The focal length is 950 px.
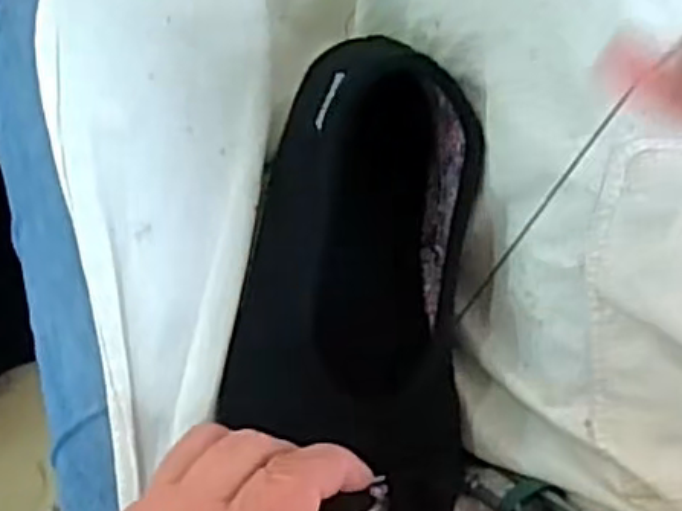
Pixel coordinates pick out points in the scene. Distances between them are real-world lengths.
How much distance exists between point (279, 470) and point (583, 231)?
0.148 m

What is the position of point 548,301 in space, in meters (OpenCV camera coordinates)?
(0.082, 0.018, 0.372)

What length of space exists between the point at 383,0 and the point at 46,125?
157 millimetres

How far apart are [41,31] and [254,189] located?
102 millimetres

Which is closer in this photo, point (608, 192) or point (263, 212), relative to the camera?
point (608, 192)

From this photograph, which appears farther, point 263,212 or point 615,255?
point 263,212

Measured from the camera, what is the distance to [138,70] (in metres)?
0.389

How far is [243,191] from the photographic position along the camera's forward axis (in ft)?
1.307

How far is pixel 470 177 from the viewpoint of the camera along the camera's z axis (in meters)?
0.382

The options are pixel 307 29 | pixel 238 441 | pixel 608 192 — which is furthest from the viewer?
pixel 307 29

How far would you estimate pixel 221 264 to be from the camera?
38.8cm

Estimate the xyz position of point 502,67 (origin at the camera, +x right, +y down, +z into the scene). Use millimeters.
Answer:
(62, -72, 372)

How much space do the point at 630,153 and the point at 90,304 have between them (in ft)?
0.713

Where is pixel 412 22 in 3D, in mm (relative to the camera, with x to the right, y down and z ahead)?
(31, -100, 419)

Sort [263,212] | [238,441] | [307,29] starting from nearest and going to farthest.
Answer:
[238,441]
[263,212]
[307,29]

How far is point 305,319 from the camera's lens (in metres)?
0.368

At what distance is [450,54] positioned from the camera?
392 millimetres

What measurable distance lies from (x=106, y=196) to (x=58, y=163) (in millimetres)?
23

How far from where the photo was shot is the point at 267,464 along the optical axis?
0.315 metres

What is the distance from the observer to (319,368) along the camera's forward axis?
36.4 cm

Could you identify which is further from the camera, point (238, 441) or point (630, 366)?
point (630, 366)

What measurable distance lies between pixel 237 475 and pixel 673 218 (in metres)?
0.184

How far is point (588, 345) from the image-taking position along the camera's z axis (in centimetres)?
37.0
